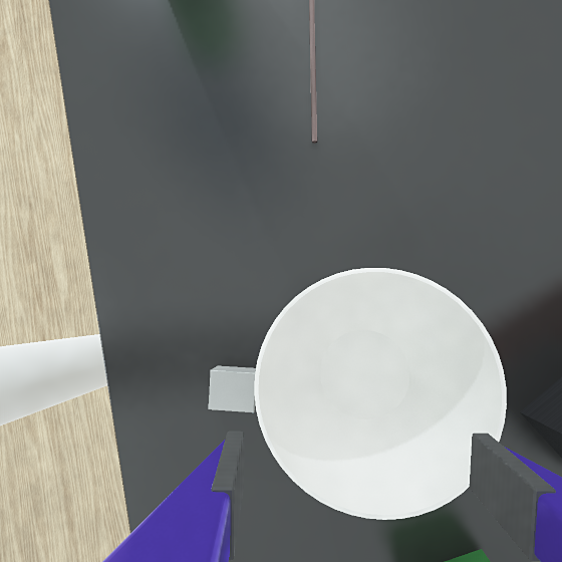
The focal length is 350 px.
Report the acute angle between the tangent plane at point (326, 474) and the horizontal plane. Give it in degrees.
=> 62
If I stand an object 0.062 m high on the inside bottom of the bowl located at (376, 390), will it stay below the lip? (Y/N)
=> N.
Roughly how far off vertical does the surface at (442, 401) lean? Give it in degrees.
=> 49
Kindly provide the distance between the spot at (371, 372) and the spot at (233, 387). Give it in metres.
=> 0.083
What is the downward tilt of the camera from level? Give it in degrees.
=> 83
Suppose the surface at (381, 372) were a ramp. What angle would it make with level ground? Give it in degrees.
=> 0
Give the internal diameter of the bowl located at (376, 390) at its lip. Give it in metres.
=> 0.115
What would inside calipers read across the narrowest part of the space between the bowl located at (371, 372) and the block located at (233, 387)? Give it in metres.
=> 0.014
